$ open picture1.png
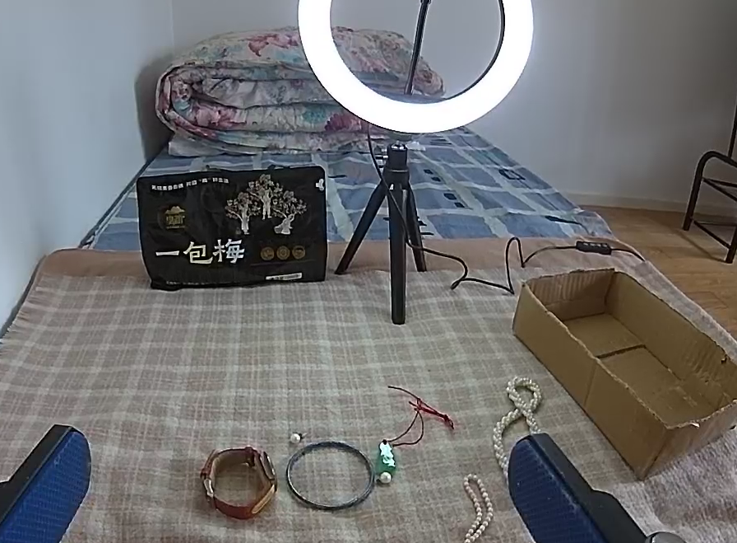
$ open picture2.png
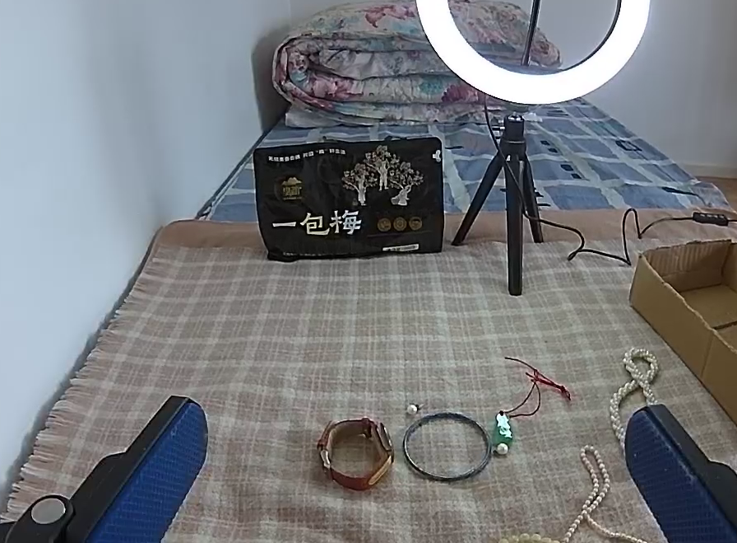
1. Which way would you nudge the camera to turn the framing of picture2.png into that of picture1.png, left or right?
Right.
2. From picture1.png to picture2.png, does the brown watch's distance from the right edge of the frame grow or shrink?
Shrink.
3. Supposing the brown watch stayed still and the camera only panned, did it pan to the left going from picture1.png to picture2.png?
Yes.
